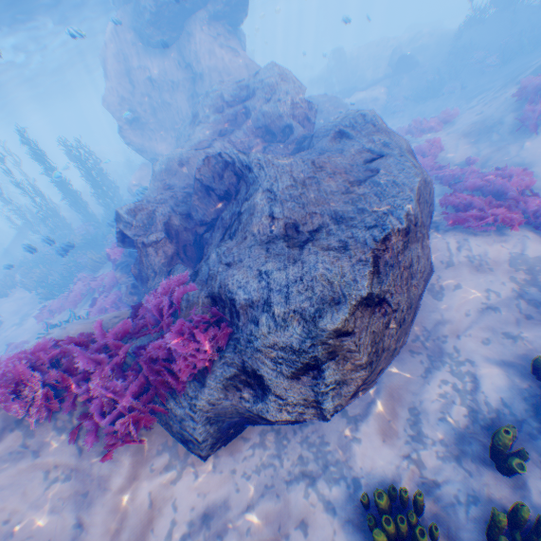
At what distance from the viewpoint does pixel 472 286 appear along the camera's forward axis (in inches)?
255

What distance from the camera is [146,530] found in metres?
4.05

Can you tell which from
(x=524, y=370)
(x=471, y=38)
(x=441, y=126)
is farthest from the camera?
(x=471, y=38)

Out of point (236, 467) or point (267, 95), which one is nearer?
point (236, 467)

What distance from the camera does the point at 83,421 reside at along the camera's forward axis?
179 inches

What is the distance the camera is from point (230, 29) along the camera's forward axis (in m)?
17.8

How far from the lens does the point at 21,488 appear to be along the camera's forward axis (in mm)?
4216

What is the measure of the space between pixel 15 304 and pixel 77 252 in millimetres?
4655

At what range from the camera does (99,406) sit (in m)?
4.68

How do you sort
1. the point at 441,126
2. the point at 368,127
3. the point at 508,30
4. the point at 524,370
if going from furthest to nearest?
1. the point at 508,30
2. the point at 441,126
3. the point at 368,127
4. the point at 524,370

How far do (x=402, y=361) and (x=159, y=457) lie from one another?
4.62 metres

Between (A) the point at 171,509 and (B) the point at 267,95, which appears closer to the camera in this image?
(A) the point at 171,509

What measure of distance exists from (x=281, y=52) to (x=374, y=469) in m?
77.3

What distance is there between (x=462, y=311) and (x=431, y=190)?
9.06 feet

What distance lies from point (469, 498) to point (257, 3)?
61.5 m

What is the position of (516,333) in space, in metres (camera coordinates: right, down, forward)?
(4.72, 1.20, 5.62)

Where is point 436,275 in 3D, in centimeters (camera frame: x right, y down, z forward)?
(387, 12, 692)

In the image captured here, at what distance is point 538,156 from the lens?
10.2m

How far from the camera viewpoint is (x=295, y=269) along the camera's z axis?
4.42 m

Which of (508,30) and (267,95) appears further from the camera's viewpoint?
(508,30)

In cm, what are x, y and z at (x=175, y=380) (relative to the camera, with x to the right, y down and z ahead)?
(-142, 166, 458)

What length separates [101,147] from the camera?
155 ft

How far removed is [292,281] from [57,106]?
65143 mm
